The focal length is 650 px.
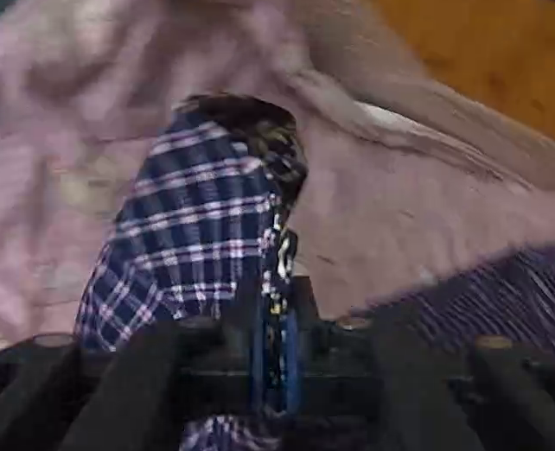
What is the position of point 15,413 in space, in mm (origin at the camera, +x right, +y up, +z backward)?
(-32, -24, -73)

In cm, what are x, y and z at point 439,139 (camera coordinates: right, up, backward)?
(16.1, 8.4, -62.9)

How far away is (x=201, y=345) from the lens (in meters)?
0.107

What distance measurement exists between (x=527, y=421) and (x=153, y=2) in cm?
46.3

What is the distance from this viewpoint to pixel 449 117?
2.020ft

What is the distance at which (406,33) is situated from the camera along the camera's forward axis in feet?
2.018

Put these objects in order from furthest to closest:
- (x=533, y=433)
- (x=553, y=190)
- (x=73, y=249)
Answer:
1. (x=553, y=190)
2. (x=73, y=249)
3. (x=533, y=433)

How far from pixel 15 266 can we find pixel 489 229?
428 millimetres

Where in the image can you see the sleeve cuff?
[200, 225]

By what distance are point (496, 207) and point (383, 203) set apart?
5.82 inches

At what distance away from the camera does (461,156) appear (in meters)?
0.645

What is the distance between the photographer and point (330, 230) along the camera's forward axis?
49.9cm

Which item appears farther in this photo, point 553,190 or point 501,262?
point 553,190

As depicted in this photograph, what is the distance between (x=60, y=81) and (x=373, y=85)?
0.982 feet

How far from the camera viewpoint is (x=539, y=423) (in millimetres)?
73

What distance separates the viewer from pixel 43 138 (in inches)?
16.41

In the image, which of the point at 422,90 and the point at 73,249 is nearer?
the point at 73,249

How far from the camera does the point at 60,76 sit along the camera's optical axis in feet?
1.391
